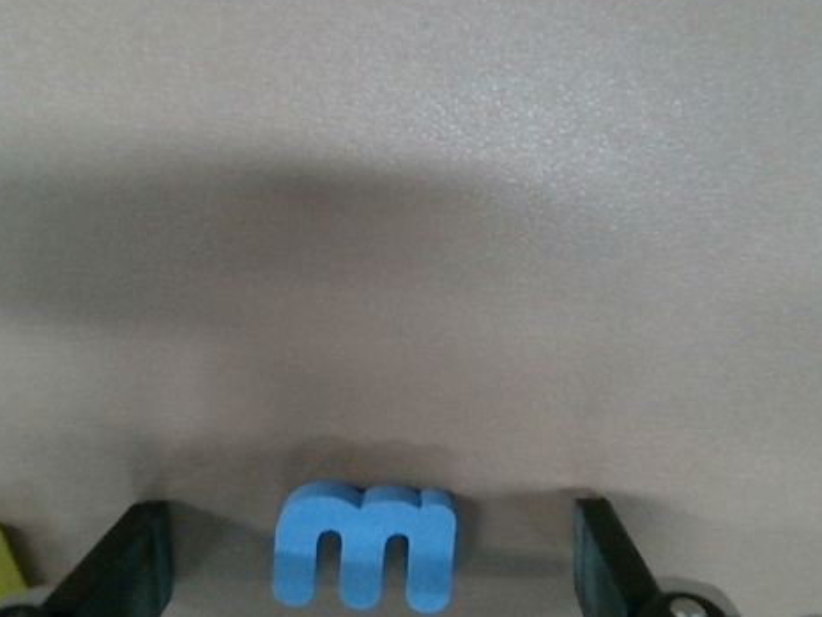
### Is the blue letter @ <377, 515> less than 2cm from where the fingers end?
no

